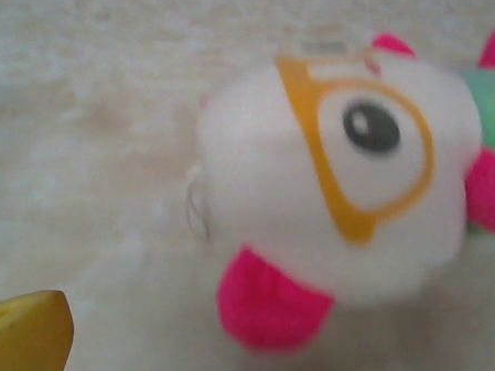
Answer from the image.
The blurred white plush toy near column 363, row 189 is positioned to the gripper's right.
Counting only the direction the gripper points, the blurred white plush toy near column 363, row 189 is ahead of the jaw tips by 4.9 centimetres.
